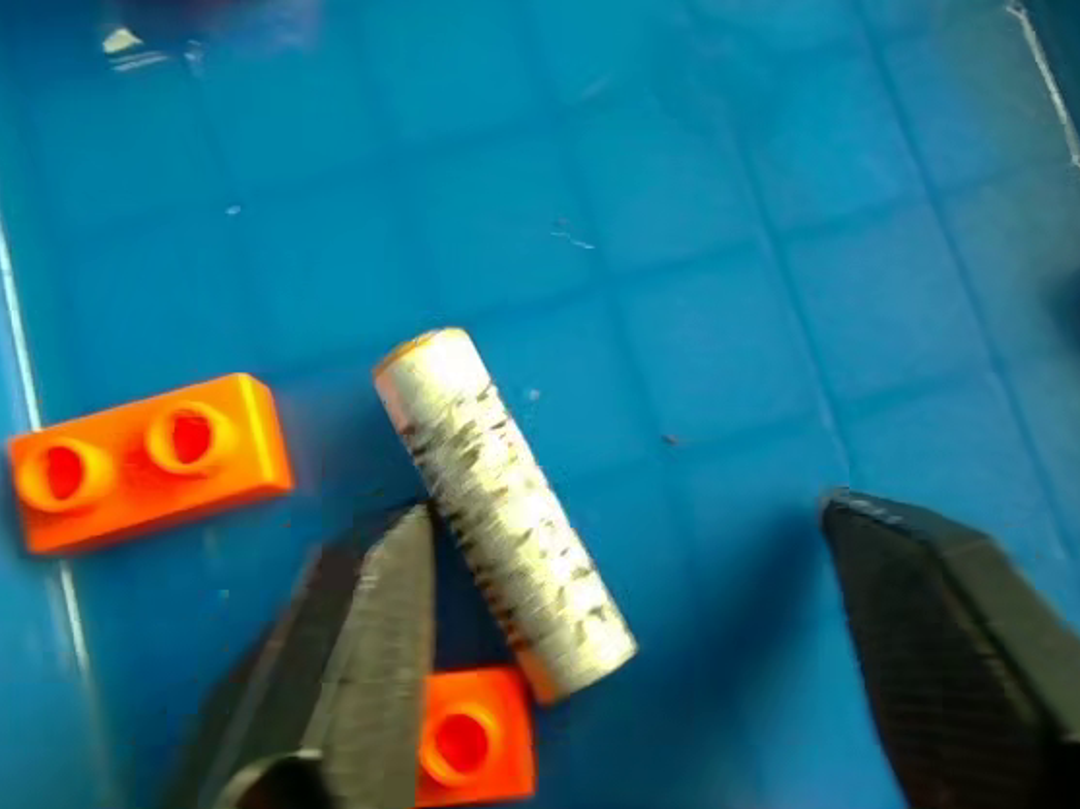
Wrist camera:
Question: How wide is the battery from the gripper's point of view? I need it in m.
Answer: 0.013 m

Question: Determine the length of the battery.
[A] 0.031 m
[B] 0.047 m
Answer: [B] 0.047 m

